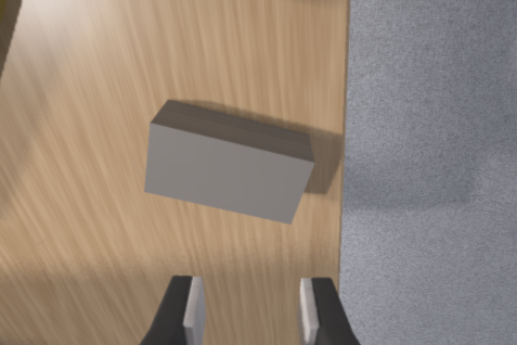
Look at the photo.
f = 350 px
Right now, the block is 7.8cm from the gripper tips.
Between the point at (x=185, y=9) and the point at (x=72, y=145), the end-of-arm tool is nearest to the point at (x=185, y=9).
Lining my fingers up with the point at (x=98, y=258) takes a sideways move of 10.6cm to the left.
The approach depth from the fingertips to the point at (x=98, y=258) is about 11.2cm.
